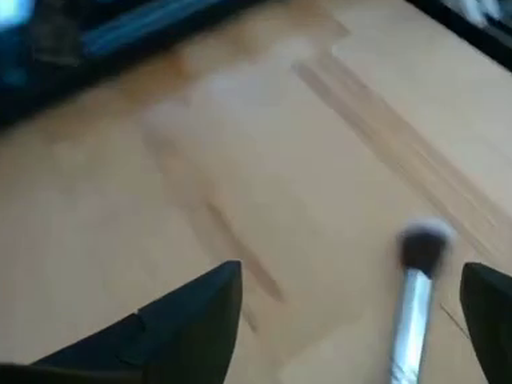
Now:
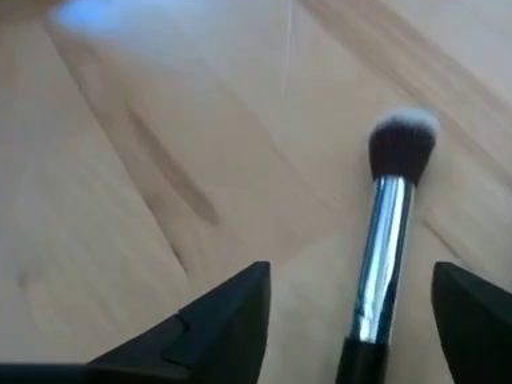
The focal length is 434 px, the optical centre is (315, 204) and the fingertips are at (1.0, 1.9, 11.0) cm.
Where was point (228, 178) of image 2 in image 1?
[289, 262]
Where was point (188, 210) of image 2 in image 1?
[259, 288]
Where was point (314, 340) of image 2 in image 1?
out of view
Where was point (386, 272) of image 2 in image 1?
[414, 343]
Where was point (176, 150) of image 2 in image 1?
[248, 237]
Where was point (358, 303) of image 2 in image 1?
[390, 366]
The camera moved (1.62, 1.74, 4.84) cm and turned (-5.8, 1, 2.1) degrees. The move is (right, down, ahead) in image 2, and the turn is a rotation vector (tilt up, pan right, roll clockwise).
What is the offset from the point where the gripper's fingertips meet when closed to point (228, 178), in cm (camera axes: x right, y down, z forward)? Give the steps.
Same point in image 1: (289, 262)
Lens distortion: small
Without the rotation = (289, 262) rotated by (5.8, -1, -2.1) degrees = (283, 219)
Disparity in x = 283 − 228 = 55 px
Pixels from centre = 283 − 315 = -32 px
Depth = (focal length × move right − pixels from centre × move ahead) ÷ disparity = (434 × 1.62 − (-32) × 4.84) ÷ 55 = (703.08 − (-154.88)) ÷ 55 = 857.96 ÷ 55 = 15.6 cm
Right of the camera = (x − centre x) × depth ÷ focal length = (228 − 315) × 15.6 ÷ 434 = -3.1 cm
Down from the camera = (y − centre y) × depth ÷ focal length = (178 − 204) × 15.6 ÷ 434 = -0.9 cm
From the fingertips = (right, down, depth) − fingertips = (-3.1, -0.9, 15.6) − (1.0, 1.9, 11.0) = (-4.1, -2.8, 4.6) cm
Between the fingers? no
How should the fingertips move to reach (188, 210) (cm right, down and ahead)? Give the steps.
Same point in image 1: (259, 288)
Lens distortion: small
Without the rotation = (259, 288) rotated by (5.8, -1, -2.1) degrees = (254, 245)
Disparity in x = 254 − 188 = 66 px
Pixels from centre = 254 − 315 = -61 px
Depth = (focal length × move right − pixels from centre × move ahead) ÷ disparity = (434 × 1.62 − (-61) × 4.84) ÷ 66 = (703.08 − (-295.24)) ÷ 66 = 998.32 ÷ 66 = 15.1 cm
Right of the camera = (x − centre x) × depth ÷ focal length = (188 − 315) × 15.1 ÷ 434 = -4.4 cm
Down from the camera = (y − centre y) × depth ÷ focal length = (210 − 204) × 15.1 ÷ 434 = 0.2 cm
From the fingertips = (right, down, depth) − fingertips = (-4.4, 0.2, 15.1) − (1.0, 1.9, 11.0) = (-5.4, -1.7, 4.1) cm
Between the fingers? no
